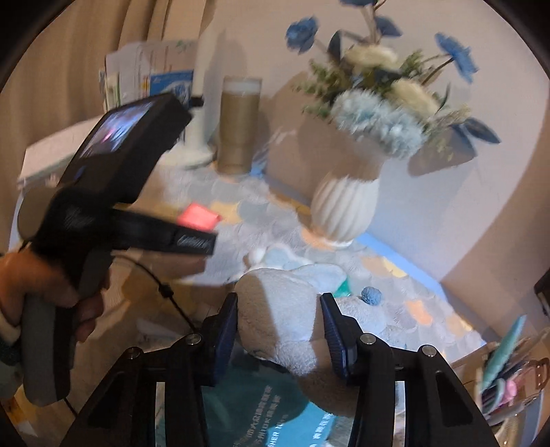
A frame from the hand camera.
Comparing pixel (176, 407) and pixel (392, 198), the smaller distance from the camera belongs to pixel (176, 407).
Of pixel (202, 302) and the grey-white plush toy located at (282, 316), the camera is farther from pixel (202, 302).
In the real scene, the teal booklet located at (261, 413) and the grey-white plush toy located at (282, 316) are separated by 7.3 centimeters, point to point.
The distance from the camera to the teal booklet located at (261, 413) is 10.5 centimeters.
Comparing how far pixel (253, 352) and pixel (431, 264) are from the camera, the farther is pixel (431, 264).
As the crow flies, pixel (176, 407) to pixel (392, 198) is 36.8 centimeters.
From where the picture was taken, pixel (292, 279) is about 12.9 centimeters away.
